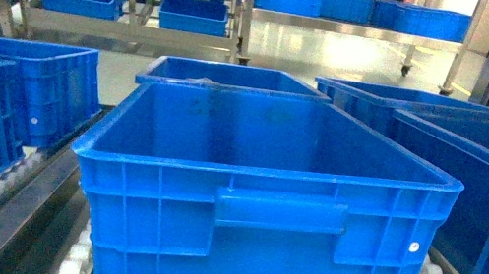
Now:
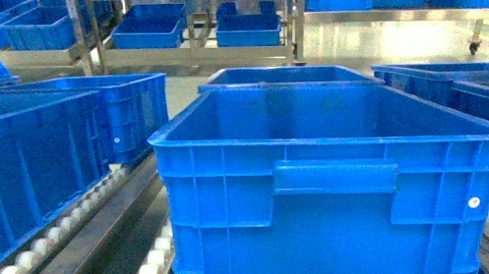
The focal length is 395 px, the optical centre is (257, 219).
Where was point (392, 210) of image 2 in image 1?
[335, 249]
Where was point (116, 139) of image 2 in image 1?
[34, 120]
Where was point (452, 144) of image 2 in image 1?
[401, 191]
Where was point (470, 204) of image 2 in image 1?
[410, 249]
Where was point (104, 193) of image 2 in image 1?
[13, 182]
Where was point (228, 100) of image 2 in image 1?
[168, 96]
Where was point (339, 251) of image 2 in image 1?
out of view
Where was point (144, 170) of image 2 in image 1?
[65, 158]
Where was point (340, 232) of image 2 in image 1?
[281, 267]
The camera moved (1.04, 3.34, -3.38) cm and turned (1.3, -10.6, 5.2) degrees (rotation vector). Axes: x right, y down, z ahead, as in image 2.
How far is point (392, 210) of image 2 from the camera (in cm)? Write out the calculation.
Match in image 1: (335, 249)
Lens distortion: small
With the camera's turn undone = (335, 249) rotated by (-1.3, 10.6, -5.2) degrees = (418, 249)
Shift in y = 249 - 210 = 39 px
Pixels from centre = 249 - 219 = 30 px
Depth = (focal length * move down - pixels from centre * move ahead) / shift = (395 * 3.34 - 30 * (-3.38)) / 39 = (1319.3 - (-101.4)) / 39 = 1420.7 / 39 = 36.4 cm
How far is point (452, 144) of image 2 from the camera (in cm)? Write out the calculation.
Match in image 1: (401, 191)
Lens distortion: small
With the camera's turn undone = (401, 191) rotated by (-1.3, 10.6, -5.2) degrees = (487, 180)
Shift in y = 180 - 144 = 36 px
Pixels from centre = 180 - 219 = -39 px
Depth = (focal length * move down - pixels from centre * move ahead) / shift = (395 * 3.34 - (-39) * (-3.38)) / 36 = (1319.3 - 131.82) / 36 = 1187.48 / 36 = 33.0 cm
